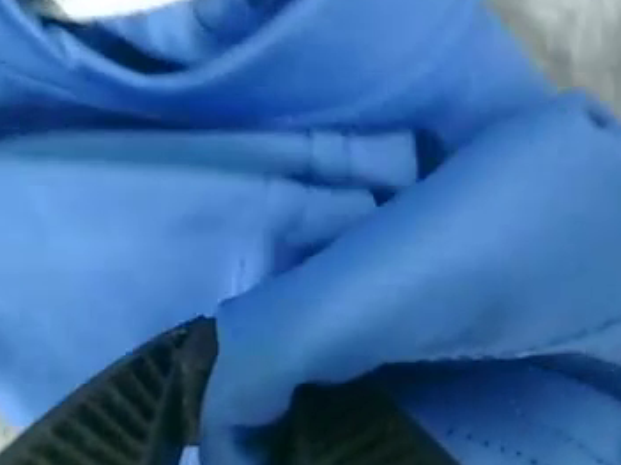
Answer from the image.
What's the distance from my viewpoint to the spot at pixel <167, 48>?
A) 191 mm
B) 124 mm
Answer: B) 124 mm
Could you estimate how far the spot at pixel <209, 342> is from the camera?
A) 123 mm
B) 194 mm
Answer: A) 123 mm
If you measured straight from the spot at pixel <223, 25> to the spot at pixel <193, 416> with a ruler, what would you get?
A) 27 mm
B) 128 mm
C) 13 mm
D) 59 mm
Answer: D) 59 mm
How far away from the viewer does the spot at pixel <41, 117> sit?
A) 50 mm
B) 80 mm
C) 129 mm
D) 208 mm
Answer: C) 129 mm
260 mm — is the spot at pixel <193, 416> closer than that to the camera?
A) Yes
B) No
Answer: A) Yes
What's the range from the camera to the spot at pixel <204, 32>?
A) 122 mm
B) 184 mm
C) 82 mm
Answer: A) 122 mm
